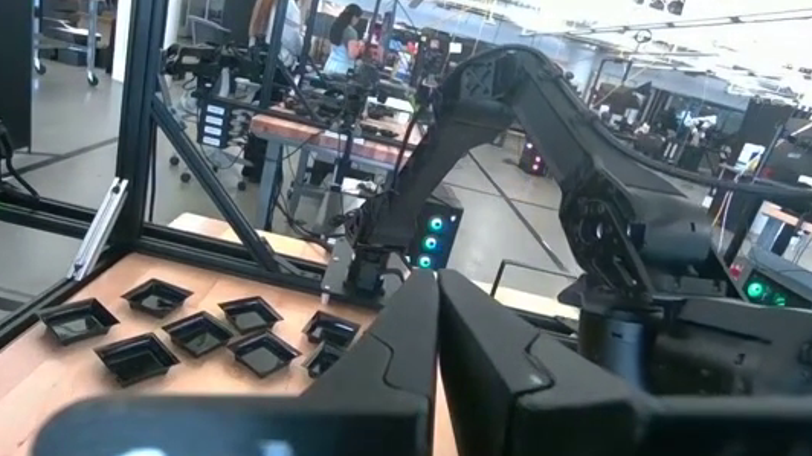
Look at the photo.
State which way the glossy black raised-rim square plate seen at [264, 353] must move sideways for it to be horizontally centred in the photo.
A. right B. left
A

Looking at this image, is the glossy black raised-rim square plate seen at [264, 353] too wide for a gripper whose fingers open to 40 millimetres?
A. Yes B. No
A

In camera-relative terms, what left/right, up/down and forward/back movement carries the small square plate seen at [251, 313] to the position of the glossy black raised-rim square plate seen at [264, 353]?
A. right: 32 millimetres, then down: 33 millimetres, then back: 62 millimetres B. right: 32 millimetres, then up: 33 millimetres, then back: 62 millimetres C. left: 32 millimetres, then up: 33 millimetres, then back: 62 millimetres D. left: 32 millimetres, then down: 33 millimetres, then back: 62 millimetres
A

